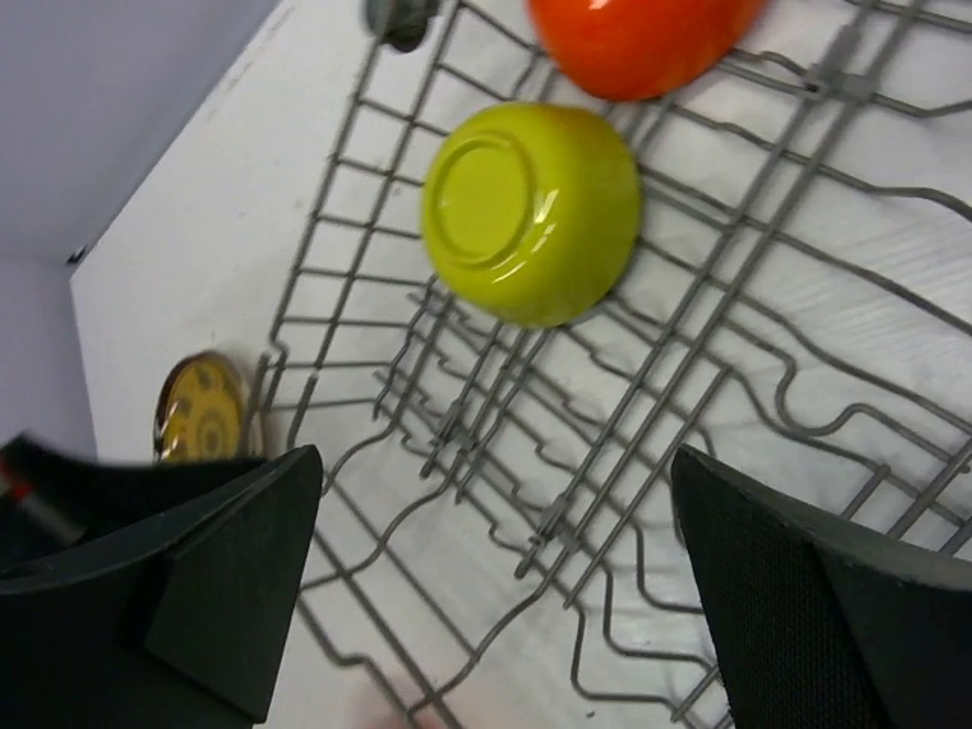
how far left-right is the glossy yellow-green bowl seen at [532, 198] relative to the hand
[m] Leave out the unit. Use signs: + is right.
0.016
Estimate how far the orange bowl seen at [623, 49] sits to the left or right of the gripper tips. [m] Leave out the unit. Positive means right.
0.052
Determine the axial distance between the fingertips and the orange bowl seen at [623, 49]. [m] Leave out the unit.
0.174
How much approach distance remains between the fingertips and the dish rack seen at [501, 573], in m? Leave out the unit.
0.048
